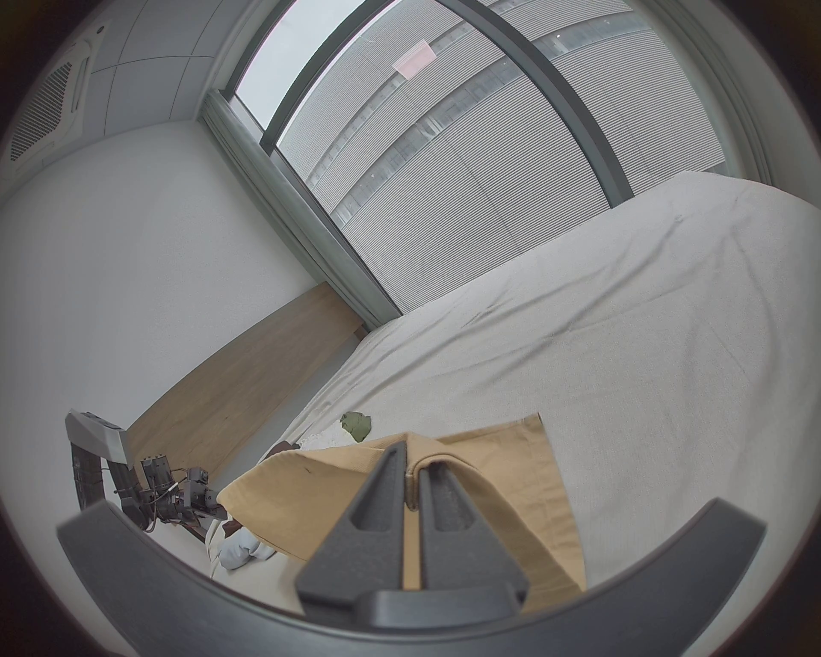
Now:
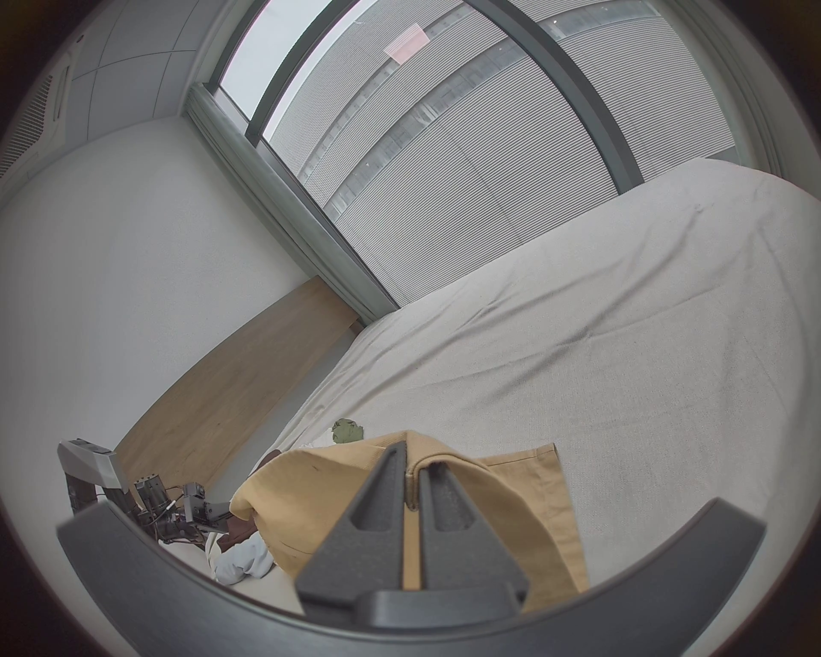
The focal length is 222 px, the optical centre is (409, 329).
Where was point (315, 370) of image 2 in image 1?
[320, 371]
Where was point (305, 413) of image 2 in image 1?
[311, 410]
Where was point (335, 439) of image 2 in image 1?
[344, 428]
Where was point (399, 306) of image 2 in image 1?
[403, 312]
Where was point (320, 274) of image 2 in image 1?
[328, 280]
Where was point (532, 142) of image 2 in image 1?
[529, 159]
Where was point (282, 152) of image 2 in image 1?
[293, 161]
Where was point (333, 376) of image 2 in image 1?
[338, 376]
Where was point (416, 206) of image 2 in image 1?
[421, 218]
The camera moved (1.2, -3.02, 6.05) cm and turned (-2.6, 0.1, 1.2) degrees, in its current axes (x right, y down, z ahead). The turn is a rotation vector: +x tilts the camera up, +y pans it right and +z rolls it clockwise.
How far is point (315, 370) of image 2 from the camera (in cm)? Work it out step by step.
Same point in image 1: (320, 371)
Lens distortion: small
Without the rotation = (320, 371) rotated by (2.6, -0.1, -1.2) degrees = (321, 363)
Shift in y = 363 − 370 = -7 px, too small to triangulate
Estimated depth ≈ 114.5 cm
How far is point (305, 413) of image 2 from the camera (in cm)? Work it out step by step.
Same point in image 1: (311, 410)
Lens distortion: too large to triangulate
Estimated depth ≈ 83.9 cm
